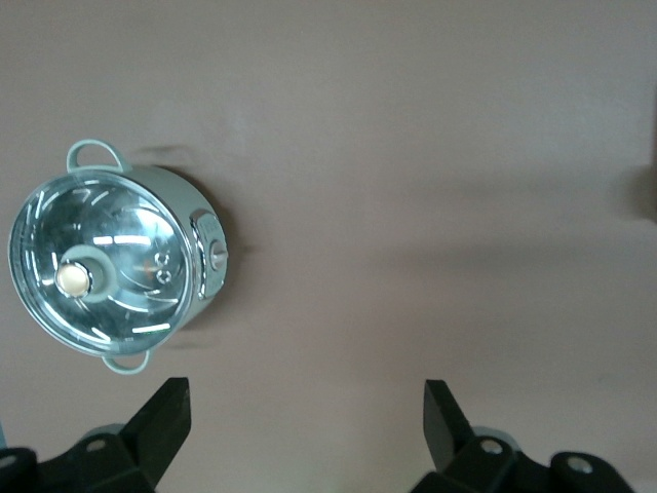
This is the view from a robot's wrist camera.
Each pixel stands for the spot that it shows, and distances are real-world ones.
- Euclidean point (x=39, y=477)–point (x=55, y=137): 64.7 cm
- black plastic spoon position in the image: Not found
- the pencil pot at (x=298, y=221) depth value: Can't see any pencil pot
- point (x=557, y=318) to the round silver pot at (x=108, y=269) straight line: 63.7 cm
- depth to point (x=224, y=148): 58.8 cm
